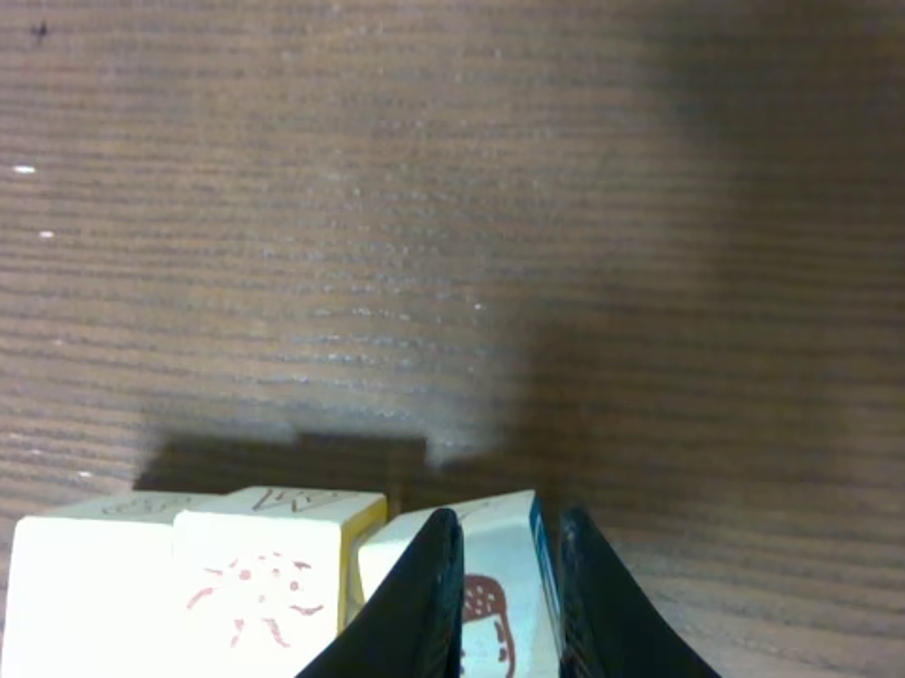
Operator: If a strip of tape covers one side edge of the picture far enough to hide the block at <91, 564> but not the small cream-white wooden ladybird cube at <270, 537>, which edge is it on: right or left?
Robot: Left.
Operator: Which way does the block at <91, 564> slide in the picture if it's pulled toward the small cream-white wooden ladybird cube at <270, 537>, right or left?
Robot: Right.
